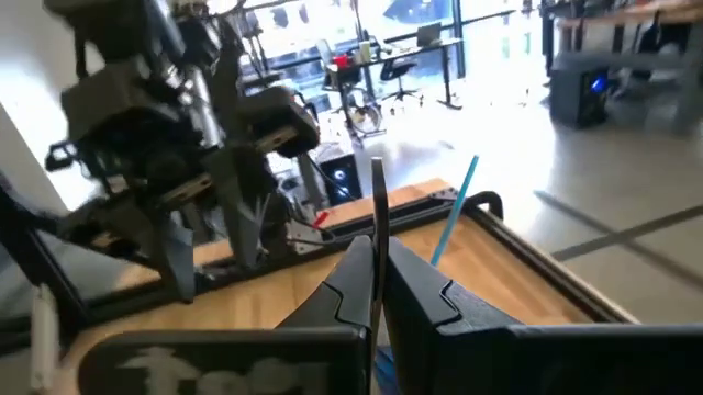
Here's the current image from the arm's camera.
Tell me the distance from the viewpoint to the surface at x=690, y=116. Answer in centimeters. 250.2
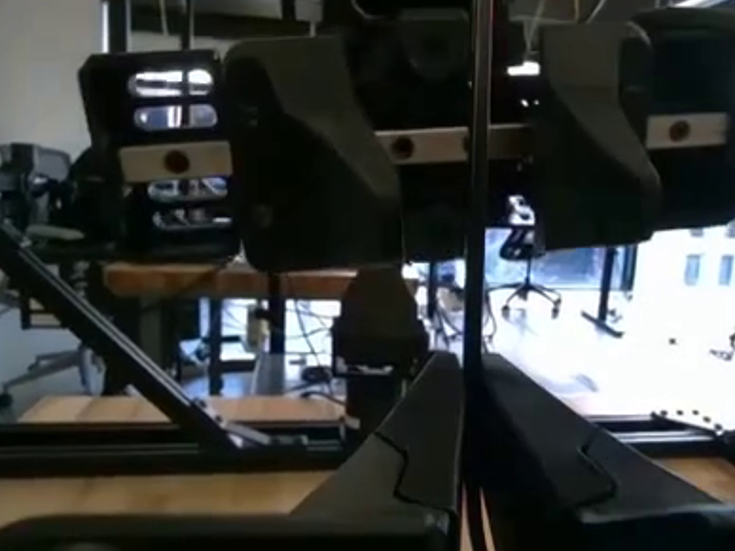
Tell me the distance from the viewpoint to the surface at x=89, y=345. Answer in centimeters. 53.8
